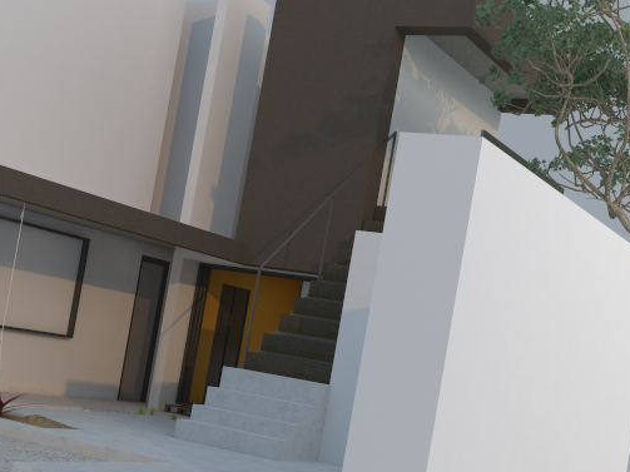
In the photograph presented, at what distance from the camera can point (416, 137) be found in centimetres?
598

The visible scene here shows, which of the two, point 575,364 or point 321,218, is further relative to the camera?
point 321,218

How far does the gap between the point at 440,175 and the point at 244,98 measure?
10.0 meters

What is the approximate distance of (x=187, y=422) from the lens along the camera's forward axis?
1036cm

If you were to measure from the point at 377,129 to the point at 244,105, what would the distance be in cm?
297

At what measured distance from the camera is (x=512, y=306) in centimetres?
642

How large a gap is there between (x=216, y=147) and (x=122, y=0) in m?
2.19

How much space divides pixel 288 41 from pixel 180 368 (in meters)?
4.51

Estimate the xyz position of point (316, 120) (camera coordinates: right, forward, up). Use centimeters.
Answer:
(2, 1373, 139)

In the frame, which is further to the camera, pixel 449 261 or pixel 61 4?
pixel 61 4

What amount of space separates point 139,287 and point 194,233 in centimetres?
266

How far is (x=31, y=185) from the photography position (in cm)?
1083

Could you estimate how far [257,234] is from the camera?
45.5 feet

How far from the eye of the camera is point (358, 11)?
1370cm

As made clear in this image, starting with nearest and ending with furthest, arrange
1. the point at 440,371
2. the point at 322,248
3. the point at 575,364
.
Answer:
the point at 440,371 → the point at 575,364 → the point at 322,248

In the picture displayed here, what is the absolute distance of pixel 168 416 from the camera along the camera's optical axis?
1378 cm

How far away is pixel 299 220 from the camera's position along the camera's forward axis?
13.6 metres

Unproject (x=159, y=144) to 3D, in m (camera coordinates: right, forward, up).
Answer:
(-2.11, 15.45, 1.23)

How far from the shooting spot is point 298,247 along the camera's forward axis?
13.5 m

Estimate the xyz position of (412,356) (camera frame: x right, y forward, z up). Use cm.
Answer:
(51, 575, -63)

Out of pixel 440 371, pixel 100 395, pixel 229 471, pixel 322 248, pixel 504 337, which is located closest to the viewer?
pixel 440 371

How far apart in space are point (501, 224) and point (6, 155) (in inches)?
331

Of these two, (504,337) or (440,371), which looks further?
(504,337)
